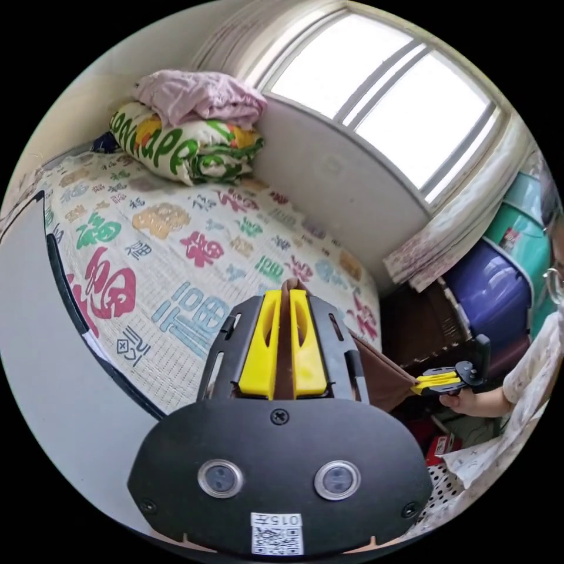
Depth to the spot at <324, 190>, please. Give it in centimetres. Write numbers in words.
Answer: One hundred four centimetres
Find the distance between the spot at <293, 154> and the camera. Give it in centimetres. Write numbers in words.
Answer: Ninety-five centimetres
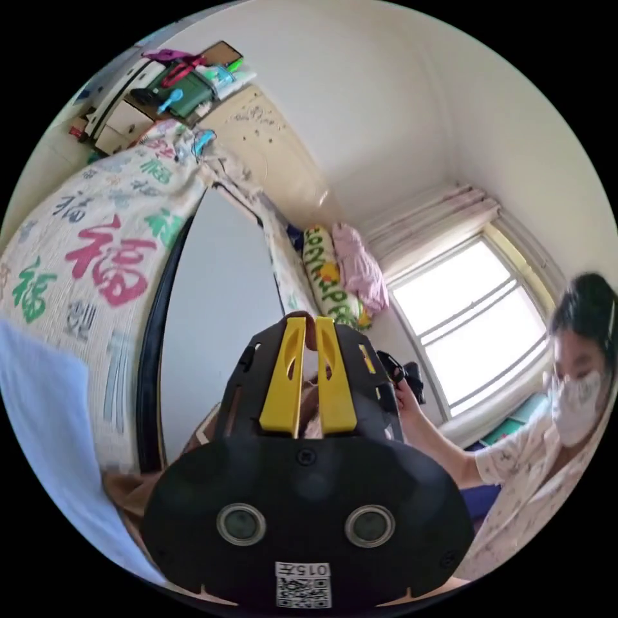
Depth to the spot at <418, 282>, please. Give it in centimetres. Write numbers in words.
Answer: Two hundred fourteen centimetres
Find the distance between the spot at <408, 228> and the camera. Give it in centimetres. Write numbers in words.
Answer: Two hundred two centimetres
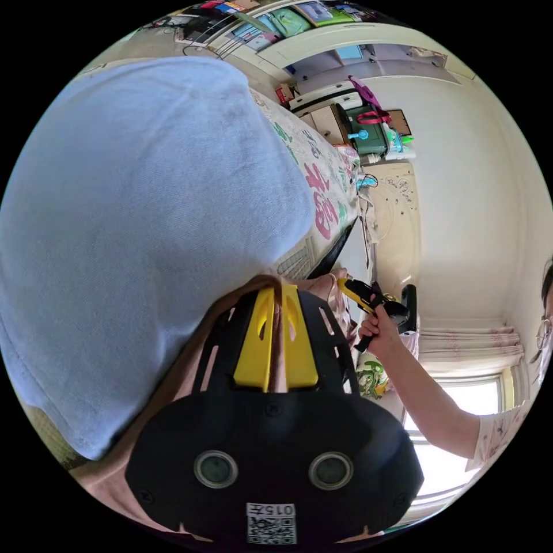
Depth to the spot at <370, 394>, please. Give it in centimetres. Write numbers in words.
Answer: One hundred forty-two centimetres
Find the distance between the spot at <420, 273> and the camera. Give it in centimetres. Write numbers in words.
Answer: One hundred eighty centimetres
